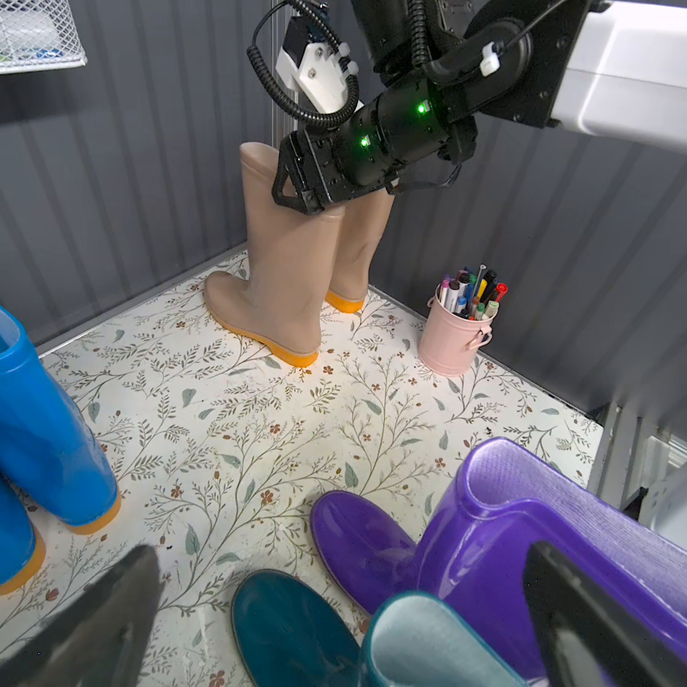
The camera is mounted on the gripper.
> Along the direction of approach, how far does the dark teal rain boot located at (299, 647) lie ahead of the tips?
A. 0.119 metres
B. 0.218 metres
A.
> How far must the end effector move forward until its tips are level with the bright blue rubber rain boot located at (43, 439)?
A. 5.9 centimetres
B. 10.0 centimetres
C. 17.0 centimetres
C.
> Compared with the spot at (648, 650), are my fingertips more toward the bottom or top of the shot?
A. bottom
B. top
B.
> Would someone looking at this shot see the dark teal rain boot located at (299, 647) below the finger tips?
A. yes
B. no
A.
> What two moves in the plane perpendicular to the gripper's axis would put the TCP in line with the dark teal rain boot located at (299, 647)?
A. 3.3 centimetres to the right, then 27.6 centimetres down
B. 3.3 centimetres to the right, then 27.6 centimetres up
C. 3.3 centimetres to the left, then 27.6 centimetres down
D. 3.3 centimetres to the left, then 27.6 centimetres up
C.
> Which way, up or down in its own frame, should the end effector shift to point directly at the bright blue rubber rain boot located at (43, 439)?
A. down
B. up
A.
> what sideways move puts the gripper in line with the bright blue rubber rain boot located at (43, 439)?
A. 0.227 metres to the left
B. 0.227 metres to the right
A.
